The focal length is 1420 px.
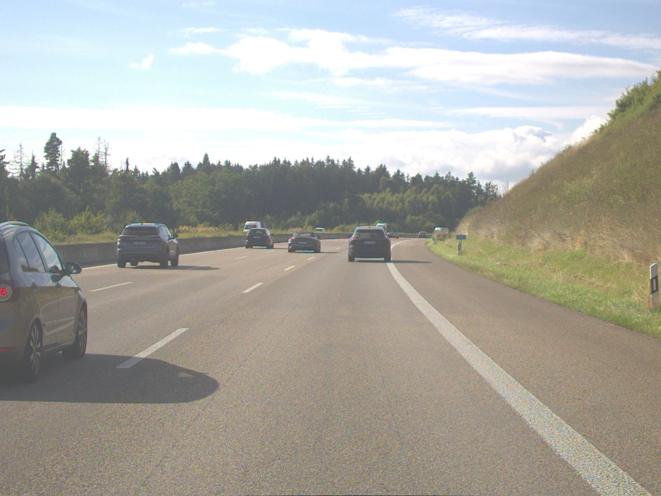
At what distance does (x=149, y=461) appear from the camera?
9.35 m

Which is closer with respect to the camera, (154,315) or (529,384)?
(529,384)

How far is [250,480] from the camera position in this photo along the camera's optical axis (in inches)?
340

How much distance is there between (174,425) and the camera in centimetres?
1100

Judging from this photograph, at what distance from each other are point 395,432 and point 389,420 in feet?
1.76

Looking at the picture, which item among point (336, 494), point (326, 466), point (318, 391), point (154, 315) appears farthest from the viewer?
point (154, 315)

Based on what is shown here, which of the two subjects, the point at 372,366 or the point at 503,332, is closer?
the point at 372,366

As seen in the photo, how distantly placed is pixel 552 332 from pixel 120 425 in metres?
11.0

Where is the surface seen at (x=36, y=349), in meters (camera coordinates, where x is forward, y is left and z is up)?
(13.28, 2.75, -0.94)

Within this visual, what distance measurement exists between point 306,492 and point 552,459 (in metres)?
2.10

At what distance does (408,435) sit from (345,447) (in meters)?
0.70

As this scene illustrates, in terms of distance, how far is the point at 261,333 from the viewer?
20.4 metres

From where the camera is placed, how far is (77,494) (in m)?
8.14

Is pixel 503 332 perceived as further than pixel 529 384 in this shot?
Yes

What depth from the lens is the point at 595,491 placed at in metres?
8.34

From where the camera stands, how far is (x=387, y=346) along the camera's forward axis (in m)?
18.5

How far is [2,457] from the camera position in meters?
9.41

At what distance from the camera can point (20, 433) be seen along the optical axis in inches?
417

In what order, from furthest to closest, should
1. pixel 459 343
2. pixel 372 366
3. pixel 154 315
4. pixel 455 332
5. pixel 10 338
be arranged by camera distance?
pixel 154 315
pixel 455 332
pixel 459 343
pixel 372 366
pixel 10 338

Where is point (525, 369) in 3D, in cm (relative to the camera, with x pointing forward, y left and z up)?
(1555, -214, -133)

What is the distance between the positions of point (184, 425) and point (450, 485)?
10.00 ft

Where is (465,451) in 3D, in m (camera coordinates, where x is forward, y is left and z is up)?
(9.74, -0.93, -1.39)

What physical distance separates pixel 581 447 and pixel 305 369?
5.72m
